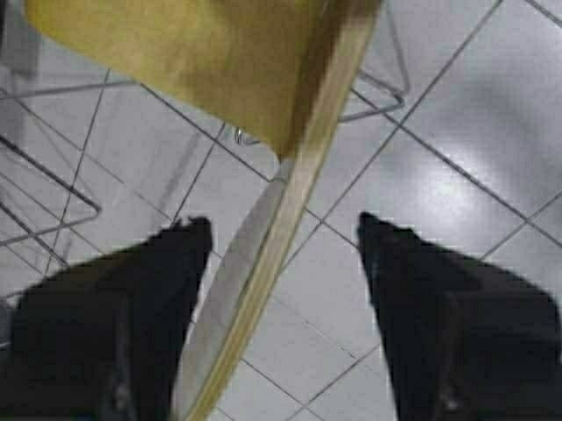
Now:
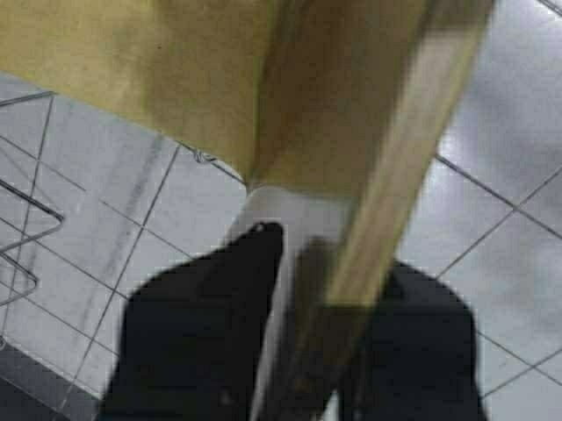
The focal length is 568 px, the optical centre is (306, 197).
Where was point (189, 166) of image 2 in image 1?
[222, 162]
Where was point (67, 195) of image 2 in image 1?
[106, 186]
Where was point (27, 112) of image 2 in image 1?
[78, 106]
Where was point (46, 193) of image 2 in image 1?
[88, 184]
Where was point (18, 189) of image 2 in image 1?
[59, 176]
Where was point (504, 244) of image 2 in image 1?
[515, 256]
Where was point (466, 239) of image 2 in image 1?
[479, 250]
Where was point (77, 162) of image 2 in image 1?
[119, 155]
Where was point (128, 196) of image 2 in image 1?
[163, 190]
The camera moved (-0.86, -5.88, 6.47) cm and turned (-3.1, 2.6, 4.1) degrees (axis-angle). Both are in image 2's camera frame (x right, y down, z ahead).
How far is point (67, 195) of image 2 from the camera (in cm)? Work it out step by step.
Match in image 1: (106, 186)
Lens distortion: small
With the camera's turn undone = (106, 186) rotated by (3.1, -2.6, -4.1) degrees = (75, 170)
Disparity in y = 170 - 195 = -25 px
Pixels from centre = 170 - 197 = -27 px
Depth = (focal length * move down - pixels from centre * move ahead) / disparity = (568 * (-5.88) - (-27) * 6.47) / (-25) = (-3339.84 - (-174.69)) / (-25) = -3165.15 / (-25) = 126.6 cm
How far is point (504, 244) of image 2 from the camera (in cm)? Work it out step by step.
Match in image 1: (515, 256)
Lens distortion: small
With the camera's turn undone = (515, 256) rotated by (3.1, -2.6, -4.1) degrees = (488, 211)
Disparity in y = 211 - 244 = -33 px
Pixels from centre = 211 - 197 = 14 px
Depth = (focal length * move down - pixels from centre * move ahead) / disparity = (568 * (-5.88) - 14 * 6.47) / (-33) = (-3339.84 - 90.58) / (-33) = -3430.42 / (-33) = 104.0 cm
